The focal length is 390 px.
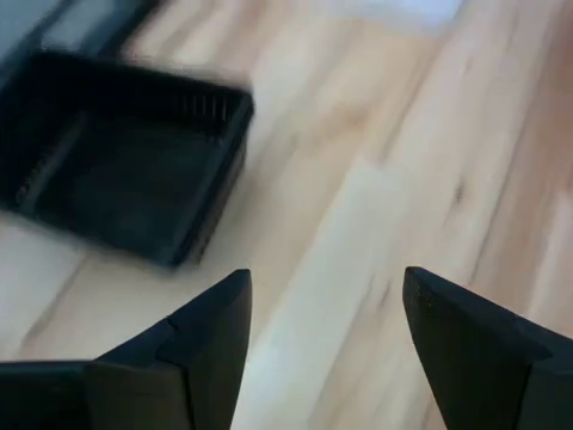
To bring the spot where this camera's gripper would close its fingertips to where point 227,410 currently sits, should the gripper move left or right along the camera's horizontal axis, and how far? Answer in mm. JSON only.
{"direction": "left", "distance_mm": 24}

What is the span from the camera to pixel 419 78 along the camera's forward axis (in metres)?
0.293

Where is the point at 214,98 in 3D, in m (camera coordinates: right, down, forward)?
(-0.043, -0.069, 0.230)

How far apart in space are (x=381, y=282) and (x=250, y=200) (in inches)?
3.98

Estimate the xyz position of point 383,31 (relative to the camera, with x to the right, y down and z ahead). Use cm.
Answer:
(8.0, -15.0, 31.6)

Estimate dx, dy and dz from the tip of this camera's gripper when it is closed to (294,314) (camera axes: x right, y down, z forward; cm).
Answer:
(-0.7, 3.9, 11.9)

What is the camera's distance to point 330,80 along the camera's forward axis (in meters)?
0.300

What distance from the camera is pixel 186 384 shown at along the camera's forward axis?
0.197 feet

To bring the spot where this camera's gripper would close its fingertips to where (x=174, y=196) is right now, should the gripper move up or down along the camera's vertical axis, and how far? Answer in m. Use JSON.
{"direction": "up", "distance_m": 0.033}

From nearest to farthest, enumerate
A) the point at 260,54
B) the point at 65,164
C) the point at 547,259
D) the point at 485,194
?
the point at 547,259 < the point at 485,194 < the point at 65,164 < the point at 260,54

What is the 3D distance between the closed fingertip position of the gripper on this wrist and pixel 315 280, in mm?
128

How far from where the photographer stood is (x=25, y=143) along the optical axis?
0.839 ft

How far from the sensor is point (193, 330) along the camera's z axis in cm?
6.9

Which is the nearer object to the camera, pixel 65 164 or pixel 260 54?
pixel 65 164

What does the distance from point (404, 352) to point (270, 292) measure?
0.084 metres

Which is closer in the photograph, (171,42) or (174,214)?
(174,214)

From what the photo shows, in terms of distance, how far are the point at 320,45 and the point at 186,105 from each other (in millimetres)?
135

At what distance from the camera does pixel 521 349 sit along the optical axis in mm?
61

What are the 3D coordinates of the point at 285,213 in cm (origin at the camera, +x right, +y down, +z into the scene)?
(0.0, -0.1, 25.6)

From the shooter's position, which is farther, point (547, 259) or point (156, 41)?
point (156, 41)

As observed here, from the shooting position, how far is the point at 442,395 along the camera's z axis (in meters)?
0.084

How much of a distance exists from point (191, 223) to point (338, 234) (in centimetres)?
9.6

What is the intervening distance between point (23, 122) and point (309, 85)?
19.9cm

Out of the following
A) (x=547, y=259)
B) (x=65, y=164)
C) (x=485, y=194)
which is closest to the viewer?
(x=547, y=259)

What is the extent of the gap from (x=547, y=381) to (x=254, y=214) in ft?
0.701

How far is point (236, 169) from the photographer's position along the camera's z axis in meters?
0.248

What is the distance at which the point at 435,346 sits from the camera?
0.087 metres
